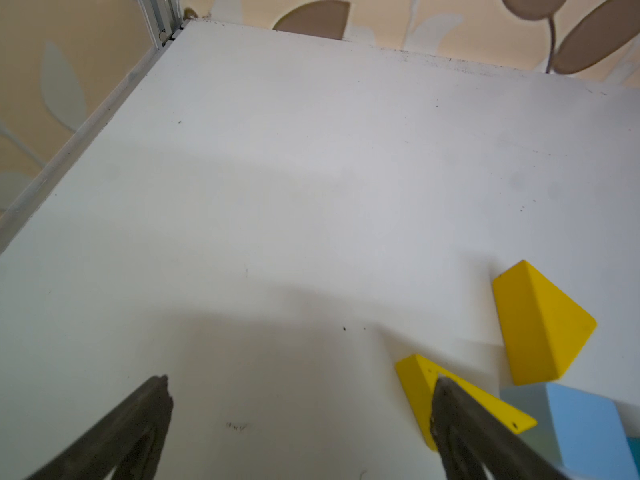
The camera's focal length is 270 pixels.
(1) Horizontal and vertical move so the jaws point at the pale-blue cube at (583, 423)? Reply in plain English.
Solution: Go 119 mm to the right and 28 mm down.
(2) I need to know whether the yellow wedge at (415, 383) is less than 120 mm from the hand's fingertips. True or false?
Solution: True.
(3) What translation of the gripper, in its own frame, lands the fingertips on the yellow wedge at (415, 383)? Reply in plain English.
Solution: Measured from the fingertips in the gripper frame, the yellow wedge at (415, 383) lies 55 mm to the right, 28 mm down and 23 mm forward.
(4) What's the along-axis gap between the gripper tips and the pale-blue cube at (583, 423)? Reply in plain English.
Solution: Something like 5 mm.
